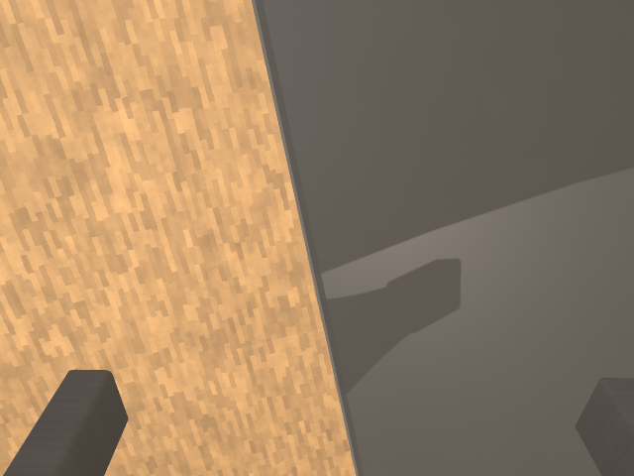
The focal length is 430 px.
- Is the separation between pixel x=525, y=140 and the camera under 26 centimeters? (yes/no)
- yes
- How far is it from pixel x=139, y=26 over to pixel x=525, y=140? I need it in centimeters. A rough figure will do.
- About 74 centimeters, straight-line.
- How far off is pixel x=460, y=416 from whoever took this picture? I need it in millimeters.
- Maybe 167 millimeters.
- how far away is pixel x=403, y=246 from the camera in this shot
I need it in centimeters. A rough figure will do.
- The camera is 14 centimeters from pixel x=403, y=246.
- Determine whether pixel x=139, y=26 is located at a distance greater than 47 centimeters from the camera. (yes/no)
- yes
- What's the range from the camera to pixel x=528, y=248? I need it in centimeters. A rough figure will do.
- It's about 15 centimeters away.
